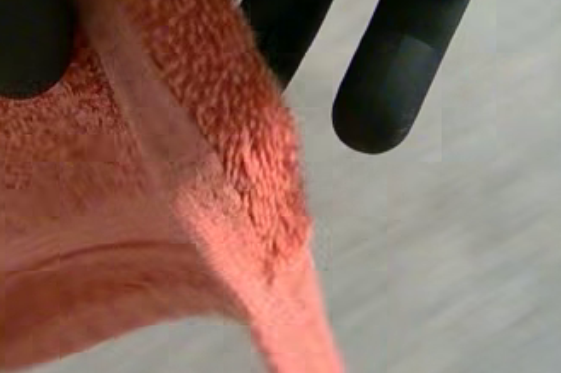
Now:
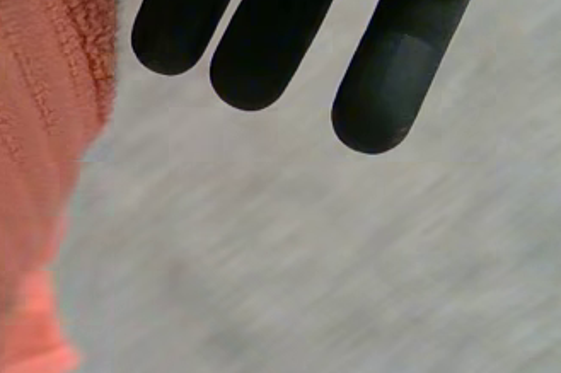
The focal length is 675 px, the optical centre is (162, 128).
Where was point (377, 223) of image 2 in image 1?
[128, 369]
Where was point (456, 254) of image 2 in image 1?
out of view
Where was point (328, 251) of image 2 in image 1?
out of view
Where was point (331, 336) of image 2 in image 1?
out of view
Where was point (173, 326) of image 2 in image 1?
out of view
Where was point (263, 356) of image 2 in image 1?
out of view
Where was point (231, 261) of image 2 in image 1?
out of view
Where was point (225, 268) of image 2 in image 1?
out of view
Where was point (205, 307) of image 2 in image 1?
out of view
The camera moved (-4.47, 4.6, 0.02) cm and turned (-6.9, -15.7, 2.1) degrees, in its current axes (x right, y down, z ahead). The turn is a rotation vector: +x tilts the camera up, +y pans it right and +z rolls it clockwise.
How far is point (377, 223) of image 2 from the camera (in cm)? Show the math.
Match in image 1: (128, 369)
Lens distortion: small
Corrected for the turn = (128, 369) rotated by (6.9, 15.7, -2.1) degrees = (321, 283)
Disparity in y = 283 - 223 = 60 px
Pixels from centre = 283 - 128 = 155 px
Depth = (focal length · move down - pixels from centre · move ahead) / disparity = (675 · 4.6 - 155 · 0.02) / 60 = (3105 - 3.1) / 60 = 3101.9 / 60 = 51.7 cm
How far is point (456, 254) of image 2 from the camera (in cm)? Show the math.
Match in image 1: out of view, so can't triangulate
Depth ≈ 51.1 cm
